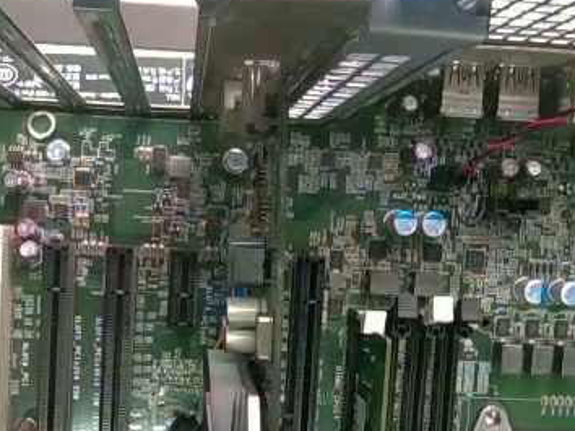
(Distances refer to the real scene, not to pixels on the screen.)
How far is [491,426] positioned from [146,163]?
0.484 feet

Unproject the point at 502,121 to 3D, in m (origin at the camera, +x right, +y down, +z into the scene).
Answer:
(0.067, -0.029, 0.213)

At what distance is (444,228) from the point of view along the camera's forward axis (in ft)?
0.705

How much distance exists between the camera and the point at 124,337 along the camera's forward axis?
20.6 cm

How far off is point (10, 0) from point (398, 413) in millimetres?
177

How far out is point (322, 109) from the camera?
0.188 meters

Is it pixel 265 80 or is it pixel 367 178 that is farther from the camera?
pixel 367 178

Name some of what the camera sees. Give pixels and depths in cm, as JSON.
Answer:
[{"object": "gpu", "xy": [233, 420], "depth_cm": 13.0}, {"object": "green motherboard", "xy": [121, 169], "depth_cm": 20.7}]

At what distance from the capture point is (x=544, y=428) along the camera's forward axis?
0.230 metres

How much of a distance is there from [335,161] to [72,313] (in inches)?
3.97

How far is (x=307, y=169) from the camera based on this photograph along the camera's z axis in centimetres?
21.7

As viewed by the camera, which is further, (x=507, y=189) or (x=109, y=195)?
(x=507, y=189)

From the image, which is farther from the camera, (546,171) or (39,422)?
(546,171)

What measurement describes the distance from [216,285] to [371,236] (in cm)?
5.4

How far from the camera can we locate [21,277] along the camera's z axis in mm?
200

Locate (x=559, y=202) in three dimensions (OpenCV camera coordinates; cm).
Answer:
(9.2, -0.4, 23.1)

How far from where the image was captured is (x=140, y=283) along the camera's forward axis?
0.208m

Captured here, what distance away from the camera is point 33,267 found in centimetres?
20.1
